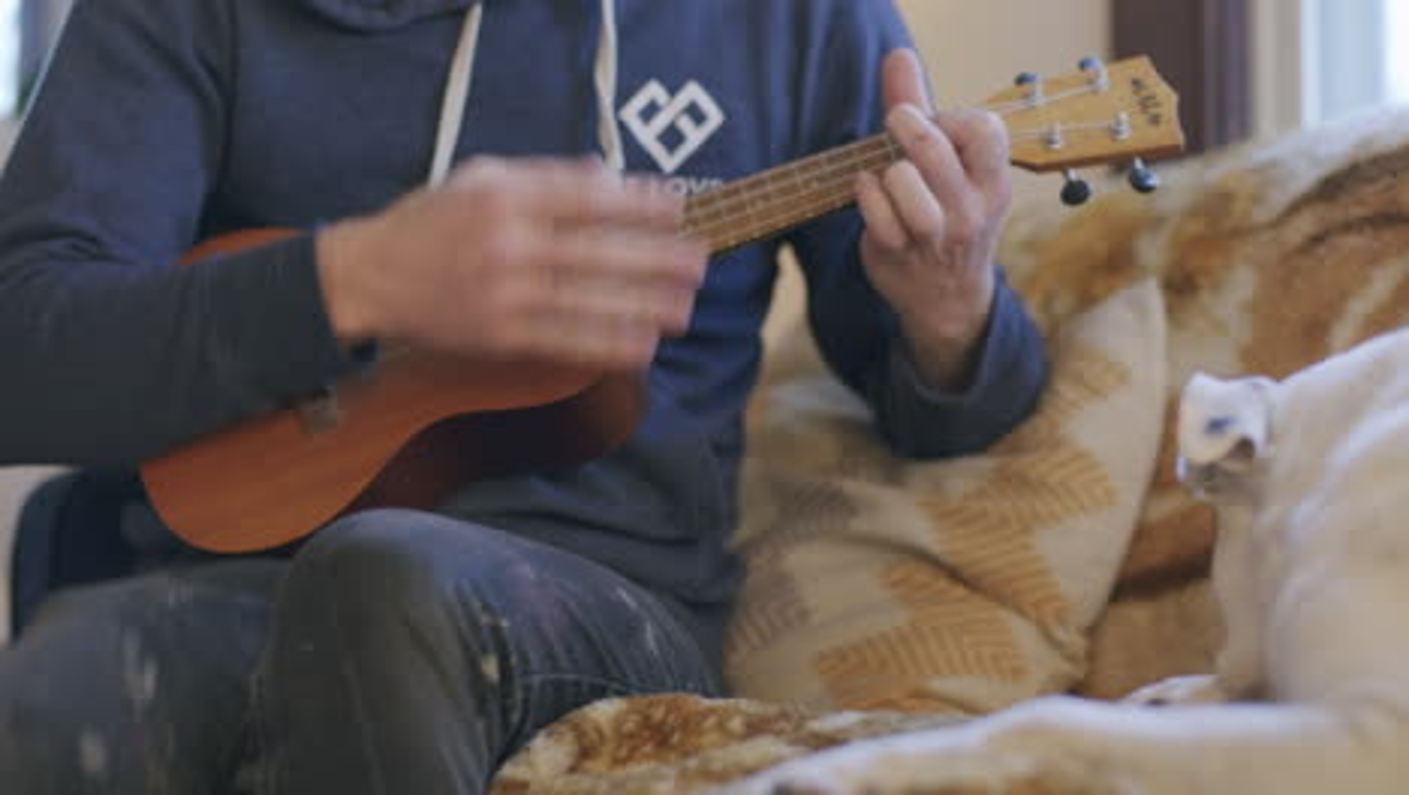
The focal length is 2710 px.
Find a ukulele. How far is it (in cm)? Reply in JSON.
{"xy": [558, 402], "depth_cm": 145.3}
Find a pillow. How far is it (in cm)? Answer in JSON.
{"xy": [943, 531], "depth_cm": 157.8}
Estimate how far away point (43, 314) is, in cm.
144.3
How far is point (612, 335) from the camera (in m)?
1.374
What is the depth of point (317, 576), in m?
1.289
